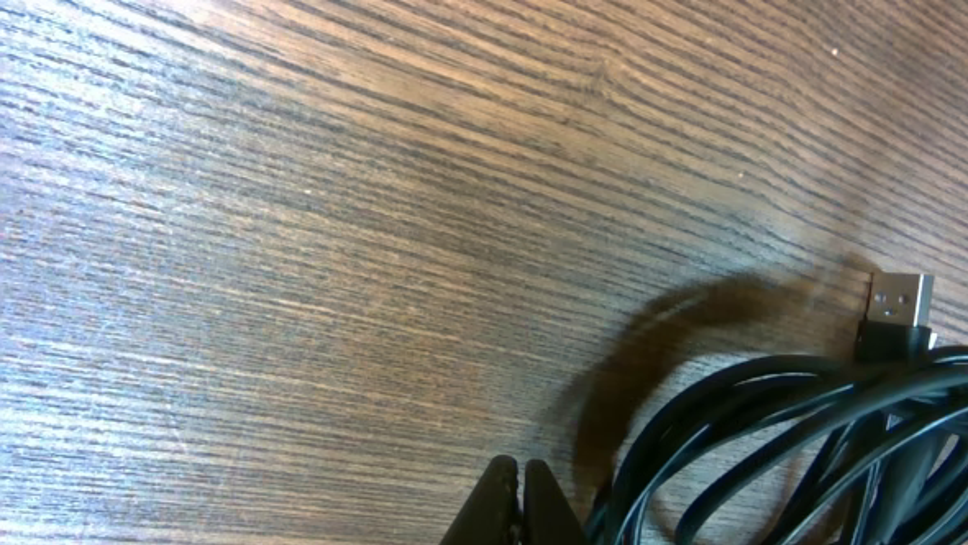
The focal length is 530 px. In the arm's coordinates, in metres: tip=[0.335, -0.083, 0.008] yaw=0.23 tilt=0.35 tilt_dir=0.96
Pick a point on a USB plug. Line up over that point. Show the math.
USB plug: pixel (898, 307)
Where the gripper would land: (496, 431)
Gap right in the picture: about 0.096 m
Gap up in the picture: about 0.025 m
Picture right, in the arm's axes = (cos(yaw), sin(yaw)) = (cos(0.23), sin(0.23)) = (0.974, 0.228)
Picture up, in the arm's axes = (-sin(yaw), cos(yaw)) = (-0.228, 0.974)
Move = gap right * picture right + gap up * picture up = 0.096 * (0.974, 0.228) + 0.025 * (-0.228, 0.974) = (0.088, 0.046) m
Target = tip + move = (0.335, -0.083) + (0.088, 0.046) = (0.423, -0.037) m
Distance to move = sqrt(0.088^2 + 0.046^2) = 0.099 m
Already lined up (within 0.02 m)? 0.099 >= 0.02, so no
